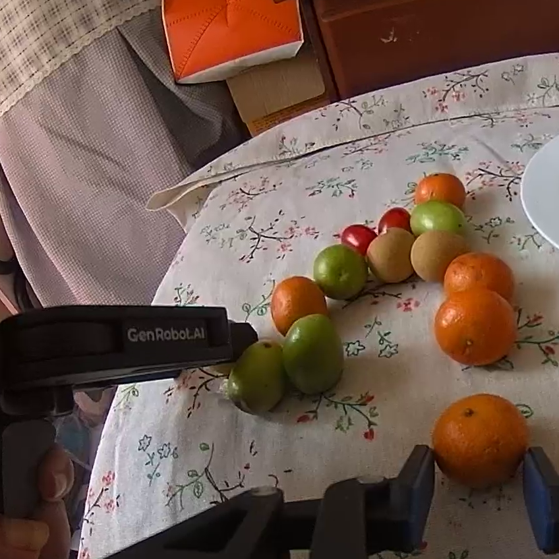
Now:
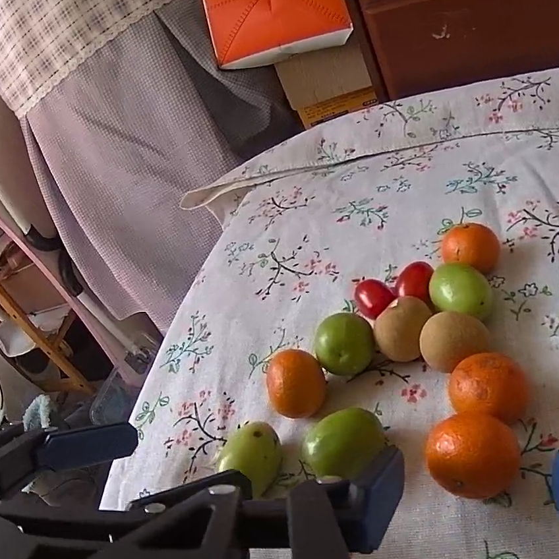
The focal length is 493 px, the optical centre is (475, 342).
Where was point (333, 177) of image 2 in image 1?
[297, 167]
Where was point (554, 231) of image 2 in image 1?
[508, 180]
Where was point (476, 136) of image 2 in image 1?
[424, 124]
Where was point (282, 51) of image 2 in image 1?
[237, 65]
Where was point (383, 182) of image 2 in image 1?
[347, 165]
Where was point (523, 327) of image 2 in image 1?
[494, 247]
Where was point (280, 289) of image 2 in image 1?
[263, 252]
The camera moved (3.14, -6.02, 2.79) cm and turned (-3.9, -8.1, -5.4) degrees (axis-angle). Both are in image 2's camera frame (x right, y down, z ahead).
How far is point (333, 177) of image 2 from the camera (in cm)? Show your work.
Same point in image 1: (297, 167)
Lens distortion: too large to triangulate
Depth by eye ≈ 37.4 cm
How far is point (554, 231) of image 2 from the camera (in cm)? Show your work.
Same point in image 1: (508, 180)
Lens distortion: too large to triangulate
Depth by eye ≈ 26.7 cm
